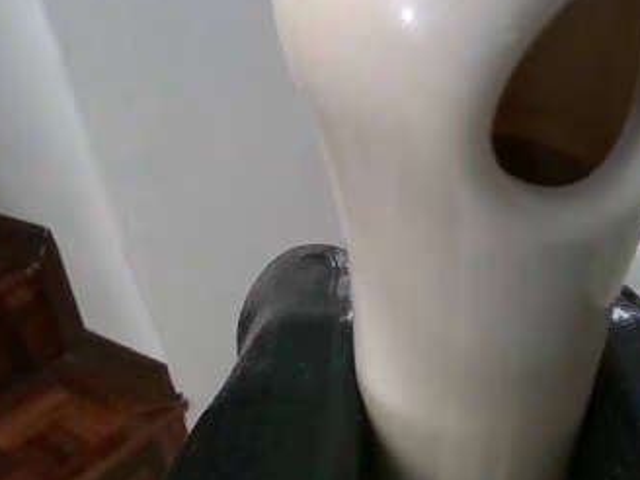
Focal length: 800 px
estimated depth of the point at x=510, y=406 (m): 0.06
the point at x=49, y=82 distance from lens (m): 0.92
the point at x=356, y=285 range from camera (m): 0.06
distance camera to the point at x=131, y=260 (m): 0.98
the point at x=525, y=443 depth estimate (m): 0.06
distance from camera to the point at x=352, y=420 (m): 0.06
